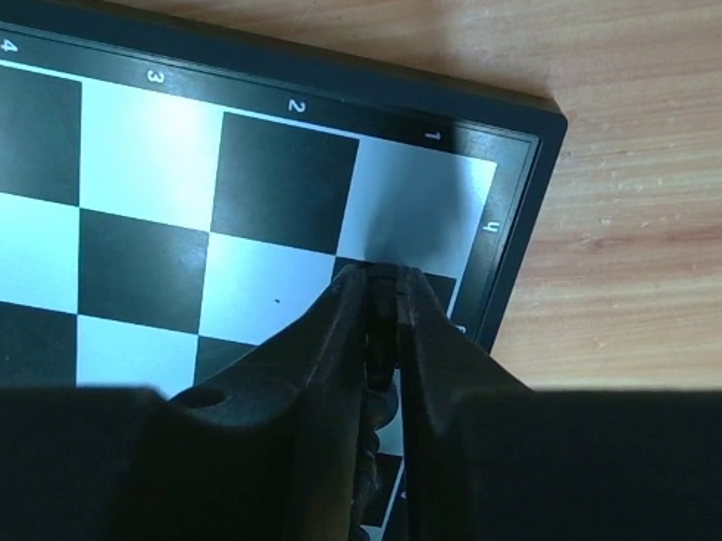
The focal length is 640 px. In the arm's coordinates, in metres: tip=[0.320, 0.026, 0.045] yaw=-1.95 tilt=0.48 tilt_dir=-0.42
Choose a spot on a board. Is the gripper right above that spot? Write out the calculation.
Board: pixel (86, 203)
Where the gripper would land: (383, 259)
Gap right in the image ≈ -0.071 m
Gap up in the image ≈ 0.016 m
Image right, in the arm's axes = (cos(yaw), sin(yaw)) = (cos(-1.95), sin(-1.95)) = (-0.370, -0.929)
Image up, in the arm's axes = (-sin(yaw), cos(yaw)) = (0.929, -0.370)
Move = gap right × image right + gap up × image up = -0.071 × (-0.370, -0.929) + 0.016 × (0.929, -0.370) = (0.041, 0.060) m
Target = tip + move = (0.320, 0.026) + (0.041, 0.060) = (0.361, 0.086) m
Length of the move = √(0.041² + 0.060²) = 0.073 m
Lined up (within 0.02 m)? 0.073 ≥ 0.02, so no
